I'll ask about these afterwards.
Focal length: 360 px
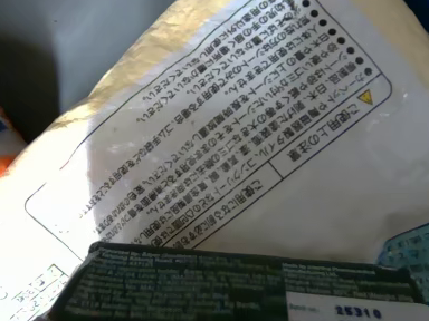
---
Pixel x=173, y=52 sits 7.8 cm from the camera.
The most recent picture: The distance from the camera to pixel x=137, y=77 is 7.9 cm.
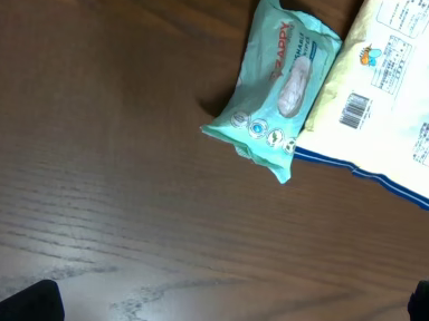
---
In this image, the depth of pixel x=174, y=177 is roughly 28.0 cm.
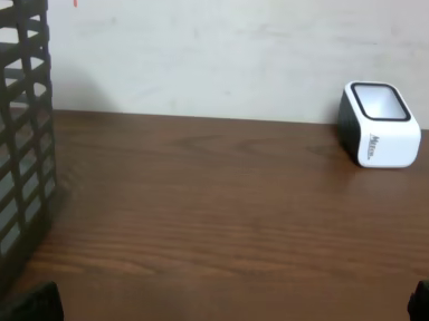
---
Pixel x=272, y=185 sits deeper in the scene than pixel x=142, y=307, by 16.1 cm.
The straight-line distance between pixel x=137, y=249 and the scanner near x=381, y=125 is 34.3 cm.
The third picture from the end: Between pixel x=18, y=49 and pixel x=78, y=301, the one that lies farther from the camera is pixel x=18, y=49.
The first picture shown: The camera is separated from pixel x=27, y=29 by 10.2 cm.
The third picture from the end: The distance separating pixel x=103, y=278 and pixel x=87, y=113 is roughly 3.5 cm.
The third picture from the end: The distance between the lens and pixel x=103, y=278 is 7.3 cm.
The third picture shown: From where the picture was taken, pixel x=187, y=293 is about 30.0 cm away.
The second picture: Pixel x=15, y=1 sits 24.6 cm from the camera.
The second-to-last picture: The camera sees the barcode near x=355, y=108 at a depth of 26.4 cm.
